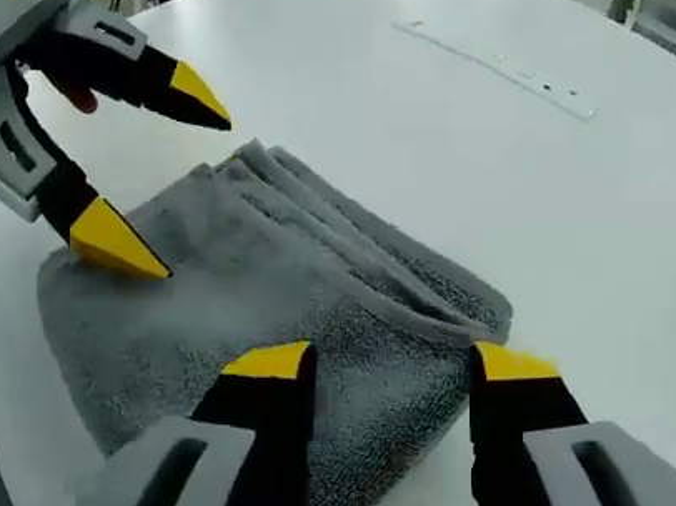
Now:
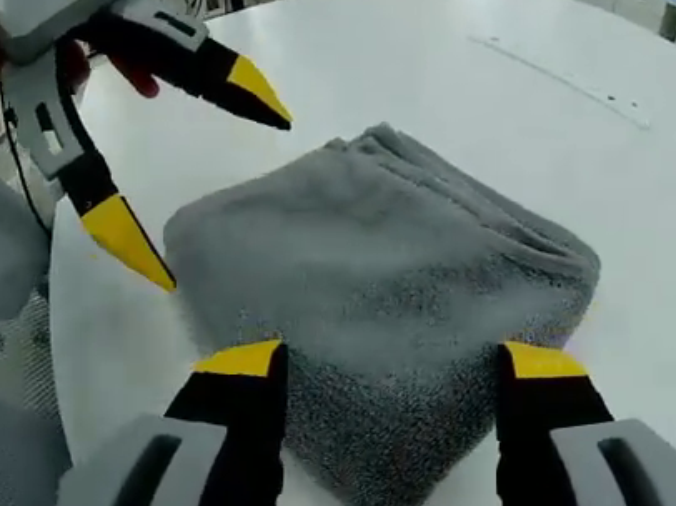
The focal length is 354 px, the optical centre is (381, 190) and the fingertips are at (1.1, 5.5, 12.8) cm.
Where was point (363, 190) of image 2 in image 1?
[222, 229]
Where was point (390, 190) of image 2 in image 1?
[250, 229]
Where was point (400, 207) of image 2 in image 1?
[263, 252]
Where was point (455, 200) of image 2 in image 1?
[323, 242]
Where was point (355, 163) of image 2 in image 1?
[217, 195]
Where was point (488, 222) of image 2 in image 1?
[364, 269]
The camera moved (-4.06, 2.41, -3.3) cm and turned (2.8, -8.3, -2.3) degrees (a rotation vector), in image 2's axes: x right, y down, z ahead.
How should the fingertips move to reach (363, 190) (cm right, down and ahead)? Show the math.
Same point in image 1: (222, 229)
Lens distortion: too large to triangulate
Estimated depth: about 20.0 cm
Right of the camera = (x - centre x) * depth / focal length = (363 - 381) * 20.0 / 354 = -1.0 cm
Down from the camera = (y - centre y) * depth / focal length = (190 - 190) * 20.0 / 354 = 0.0 cm
From the fingertips = (right, down, depth) - fingertips = (-1.0, 0.0, 20.0) - (1.1, 5.5, 12.8) = (-2.1, -5.5, 7.2) cm
Between the fingers? no
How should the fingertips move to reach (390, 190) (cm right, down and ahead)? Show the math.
Same point in image 1: (250, 229)
Lens distortion: small
Without the rotation = (250, 229) rotated by (-2.8, 8.3, 2.3) degrees = (303, 241)
Parallax in x = 303 - 390 = -87 px
Pixels from centre = 303 - 381 = -78 px
Depth = (focal length * move right - pixels from centre * move ahead) / parallax = (354 * (-4.06) - (-78) * (-3.3)) / (-87) = (-1437.24 - 257.4) / (-87) = -1694.64 / (-87) = 19.5 cm
Right of the camera = (x - centre x) * depth / focal length = (390 - 381) * 19.5 / 354 = 0.5 cm
Down from the camera = (y - centre y) * depth / focal length = (190 - 190) * 19.5 / 354 = 0.0 cm
From the fingertips = (right, down, depth) - fingertips = (0.5, 0.0, 19.5) - (1.1, 5.5, 12.8) = (-0.6, -5.5, 6.7) cm
Between the fingers? no
